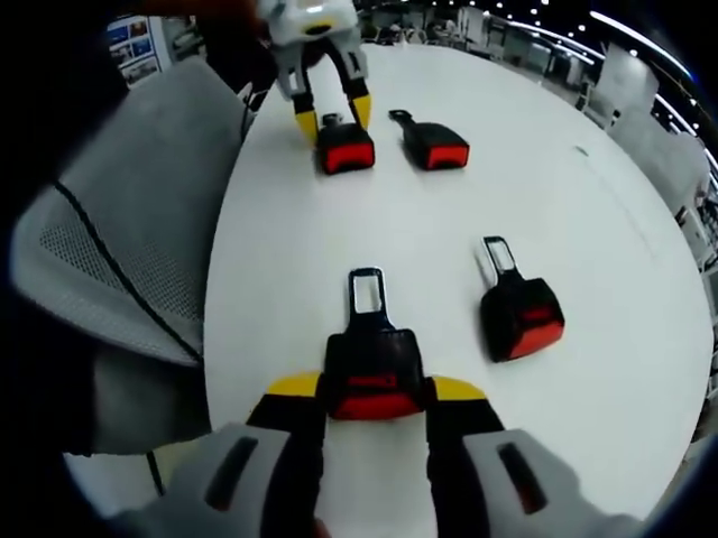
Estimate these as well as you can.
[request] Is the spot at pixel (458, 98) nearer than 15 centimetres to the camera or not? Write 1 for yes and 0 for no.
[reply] 0
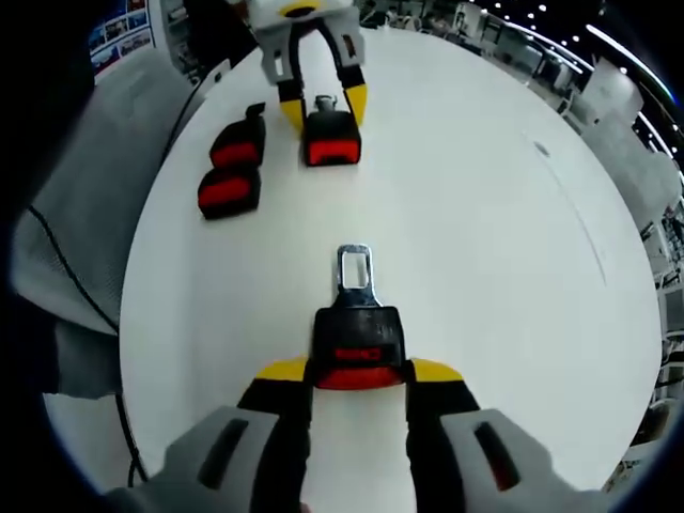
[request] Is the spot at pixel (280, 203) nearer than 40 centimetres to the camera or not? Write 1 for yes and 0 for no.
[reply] 1
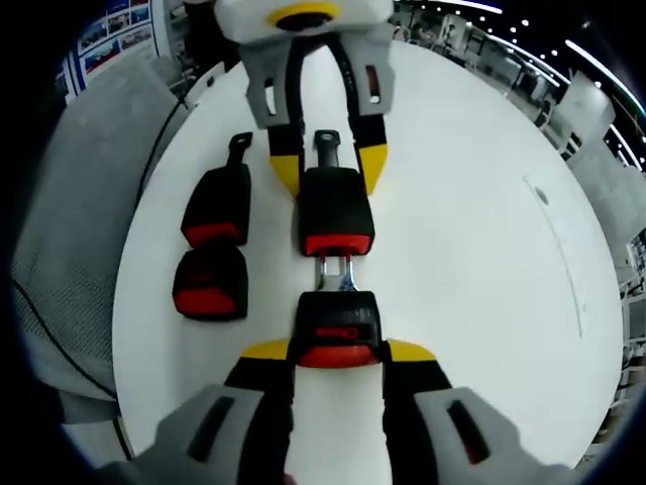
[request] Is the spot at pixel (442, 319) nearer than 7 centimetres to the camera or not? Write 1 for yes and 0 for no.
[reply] 0
